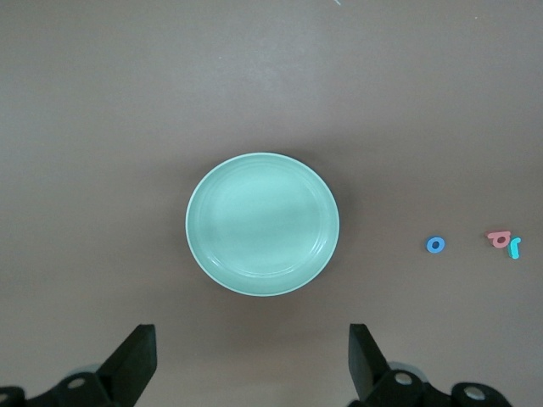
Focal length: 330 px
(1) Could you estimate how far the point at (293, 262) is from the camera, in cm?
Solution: 45.7 cm
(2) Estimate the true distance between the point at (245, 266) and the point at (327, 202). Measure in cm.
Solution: 14.5 cm
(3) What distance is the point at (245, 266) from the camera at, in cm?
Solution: 45.8 cm
